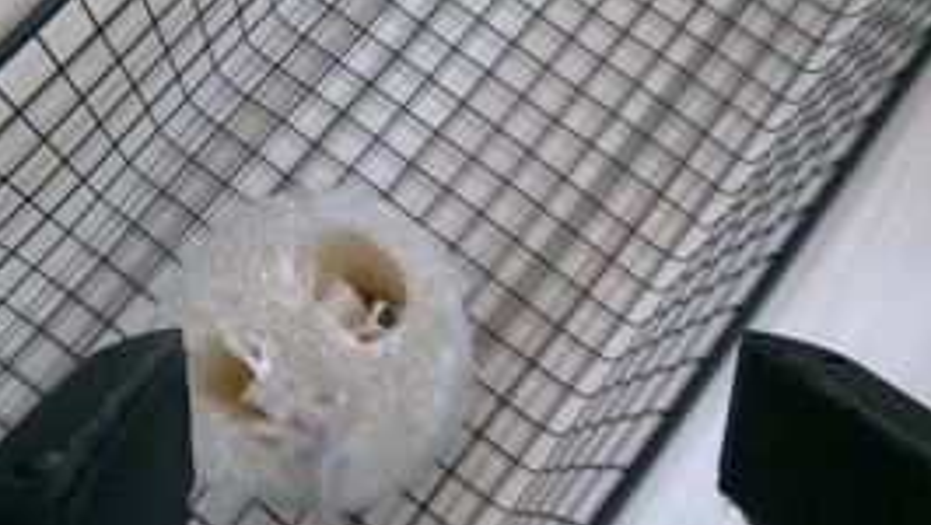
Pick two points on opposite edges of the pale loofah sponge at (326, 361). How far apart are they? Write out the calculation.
Actual size ~ 5.9 cm
Opposite edges: (287, 198), (361, 504)
Size in pixels = sqrt((361 - 287)**2 + (504 - 198)**2) = 315 px
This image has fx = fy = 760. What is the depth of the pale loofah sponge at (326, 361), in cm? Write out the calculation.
Depth = focal length * actual size / size in pixels = 760 * 5.9 / 315 = 14.2 cm
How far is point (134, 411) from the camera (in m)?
0.078
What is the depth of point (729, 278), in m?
0.227
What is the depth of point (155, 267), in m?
0.219
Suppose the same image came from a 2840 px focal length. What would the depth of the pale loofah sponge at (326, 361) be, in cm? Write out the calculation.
Depth = focal length * actual size / size in pixels = 2840 * 5.9 / 315 = 53.2 cm
